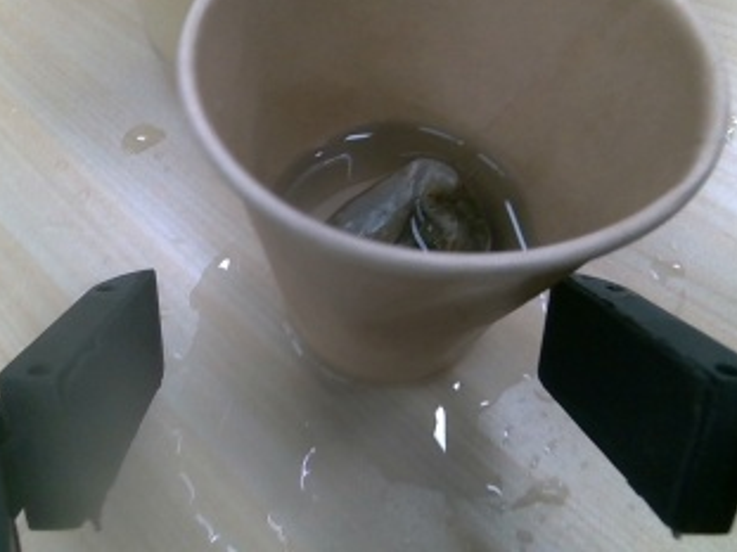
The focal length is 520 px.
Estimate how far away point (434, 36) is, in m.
0.107
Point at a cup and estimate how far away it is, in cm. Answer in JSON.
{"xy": [565, 72], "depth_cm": 9.4}
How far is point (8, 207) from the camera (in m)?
0.162
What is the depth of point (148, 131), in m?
0.176
